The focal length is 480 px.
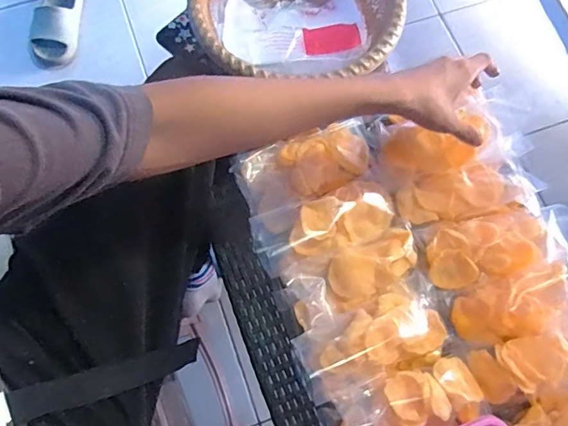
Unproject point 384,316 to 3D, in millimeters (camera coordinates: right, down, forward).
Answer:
(119, 123, 566)

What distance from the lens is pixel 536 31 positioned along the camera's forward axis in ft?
4.49

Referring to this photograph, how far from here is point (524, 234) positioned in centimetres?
61.8

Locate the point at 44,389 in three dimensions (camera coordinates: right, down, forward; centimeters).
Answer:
(-21.7, 16.0, 43.5)

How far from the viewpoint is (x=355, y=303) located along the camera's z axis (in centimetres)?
58.3

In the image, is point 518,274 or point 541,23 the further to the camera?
point 541,23

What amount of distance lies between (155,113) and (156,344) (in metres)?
0.30

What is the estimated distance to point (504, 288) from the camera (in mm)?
588

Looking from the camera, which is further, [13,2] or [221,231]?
[13,2]

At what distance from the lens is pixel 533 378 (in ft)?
1.80

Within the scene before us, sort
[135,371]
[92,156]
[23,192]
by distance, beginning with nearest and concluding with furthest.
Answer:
[23,192]
[92,156]
[135,371]

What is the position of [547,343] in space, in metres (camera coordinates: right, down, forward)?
(0.305, 0.151, 0.555)

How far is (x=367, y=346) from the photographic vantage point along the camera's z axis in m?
0.54

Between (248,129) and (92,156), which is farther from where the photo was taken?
(248,129)

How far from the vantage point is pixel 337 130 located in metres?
0.67

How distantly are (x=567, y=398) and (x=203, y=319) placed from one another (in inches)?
27.00

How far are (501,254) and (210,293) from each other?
547mm

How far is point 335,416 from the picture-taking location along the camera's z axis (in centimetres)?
57.1

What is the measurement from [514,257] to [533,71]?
0.92 m

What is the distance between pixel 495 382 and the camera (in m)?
0.56

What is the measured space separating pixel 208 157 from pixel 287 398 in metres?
0.34

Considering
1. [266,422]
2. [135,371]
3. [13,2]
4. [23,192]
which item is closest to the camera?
[23,192]

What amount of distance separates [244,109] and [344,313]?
0.953 feet
